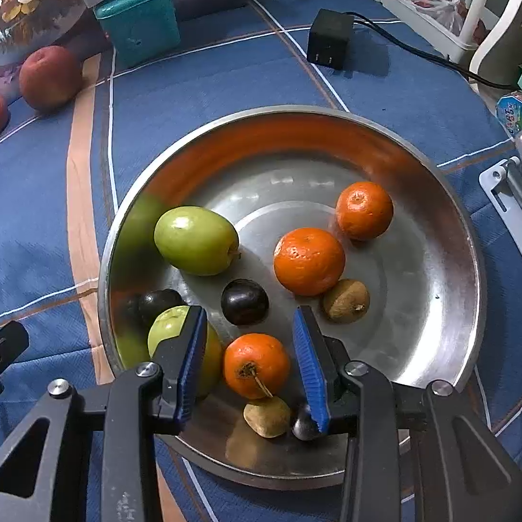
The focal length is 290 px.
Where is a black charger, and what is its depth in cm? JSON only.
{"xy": [330, 36], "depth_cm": 21.2}
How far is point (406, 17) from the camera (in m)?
0.320
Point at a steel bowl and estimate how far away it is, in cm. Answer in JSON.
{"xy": [273, 169], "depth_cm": 20.4}
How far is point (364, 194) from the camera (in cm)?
16.3
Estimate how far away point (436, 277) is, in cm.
16.5
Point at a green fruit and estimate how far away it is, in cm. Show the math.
Location: (196, 241)
Edges: (158, 221), (233, 259)
Size in the image = √((233 − 158)² + (259 − 221)²) = 84 px
Real size ≈ 4.9 cm
Depth = focal length × real size ÷ size in the image = 290 × 4.9 ÷ 84 = 16.9 cm
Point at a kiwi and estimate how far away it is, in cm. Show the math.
Location: (348, 299)
Edges: (328, 318), (365, 285)
Size in the image = √((365 − 328)² + (318 − 285)²) = 50 px
Real size ≈ 2.7 cm
Depth = focal length × real size ÷ size in the image = 290 × 2.7 ÷ 50 = 15.7 cm
